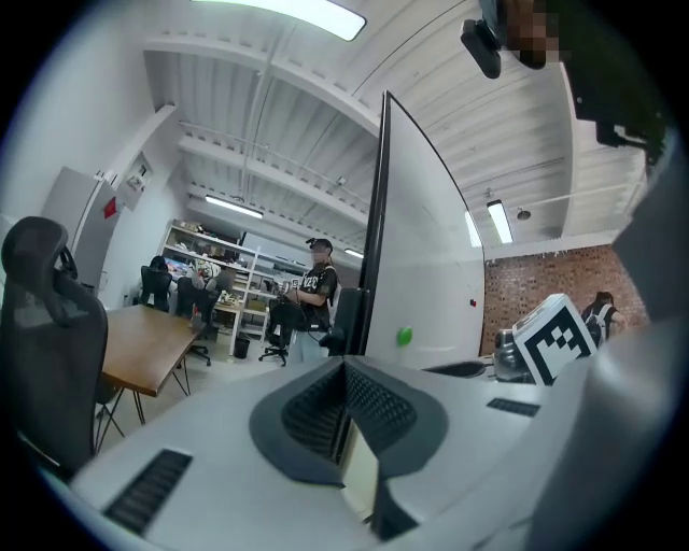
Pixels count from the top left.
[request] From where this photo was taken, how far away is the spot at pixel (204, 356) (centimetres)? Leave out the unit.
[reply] 167
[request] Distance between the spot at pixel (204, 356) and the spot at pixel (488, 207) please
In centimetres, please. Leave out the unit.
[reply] 436
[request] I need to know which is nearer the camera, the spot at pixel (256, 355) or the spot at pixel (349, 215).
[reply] spot at pixel (256, 355)
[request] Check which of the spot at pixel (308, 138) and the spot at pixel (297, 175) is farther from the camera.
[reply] spot at pixel (297, 175)
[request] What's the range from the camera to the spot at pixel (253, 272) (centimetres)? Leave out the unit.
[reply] 349
